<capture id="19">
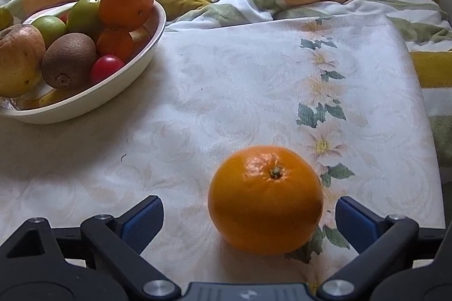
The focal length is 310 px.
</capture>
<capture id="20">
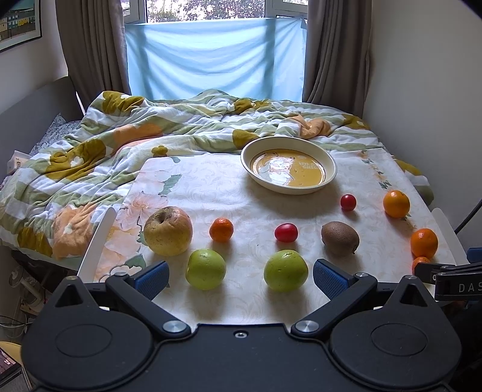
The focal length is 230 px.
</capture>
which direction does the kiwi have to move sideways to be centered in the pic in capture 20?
left
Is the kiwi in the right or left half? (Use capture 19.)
left
